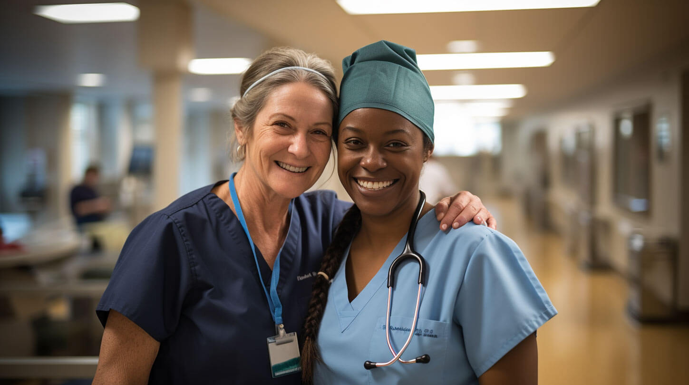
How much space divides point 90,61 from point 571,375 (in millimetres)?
7575

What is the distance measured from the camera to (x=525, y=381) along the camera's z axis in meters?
1.16

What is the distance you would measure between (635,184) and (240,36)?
532 centimetres

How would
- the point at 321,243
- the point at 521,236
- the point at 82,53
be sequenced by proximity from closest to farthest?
the point at 321,243 → the point at 82,53 → the point at 521,236

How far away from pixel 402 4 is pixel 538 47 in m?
2.02

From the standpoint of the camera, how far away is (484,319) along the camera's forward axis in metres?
1.19

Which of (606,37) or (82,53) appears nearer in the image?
(606,37)

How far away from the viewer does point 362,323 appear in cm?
132

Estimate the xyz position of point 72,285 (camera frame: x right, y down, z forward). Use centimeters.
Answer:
(-194, 67, 359)

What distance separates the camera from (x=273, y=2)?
3.64 metres

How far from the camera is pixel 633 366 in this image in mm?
3994

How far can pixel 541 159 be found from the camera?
13273 millimetres

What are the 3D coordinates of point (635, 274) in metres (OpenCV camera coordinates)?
(3.02, 0.85, 5.22)

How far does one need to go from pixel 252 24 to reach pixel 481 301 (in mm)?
3762

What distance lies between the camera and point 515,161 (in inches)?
767

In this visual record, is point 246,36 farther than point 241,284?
Yes

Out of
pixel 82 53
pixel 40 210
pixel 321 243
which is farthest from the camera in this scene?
pixel 40 210

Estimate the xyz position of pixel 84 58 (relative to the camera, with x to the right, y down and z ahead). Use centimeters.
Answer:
(-381, -197, 736)

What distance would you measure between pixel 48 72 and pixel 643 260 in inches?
378

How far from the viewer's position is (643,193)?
621cm

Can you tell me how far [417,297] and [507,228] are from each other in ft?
34.6

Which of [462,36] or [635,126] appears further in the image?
[635,126]

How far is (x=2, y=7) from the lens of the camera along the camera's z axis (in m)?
4.67
